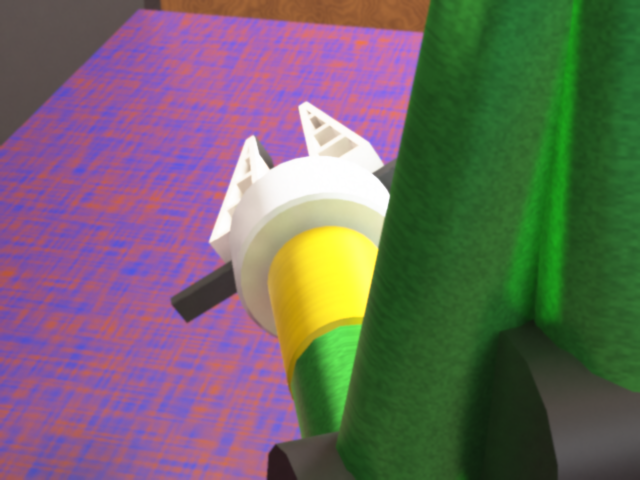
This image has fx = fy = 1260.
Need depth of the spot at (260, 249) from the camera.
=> 46.2cm.
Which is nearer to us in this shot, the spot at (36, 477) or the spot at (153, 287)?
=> The spot at (36, 477).
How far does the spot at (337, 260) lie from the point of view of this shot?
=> 43.5cm.
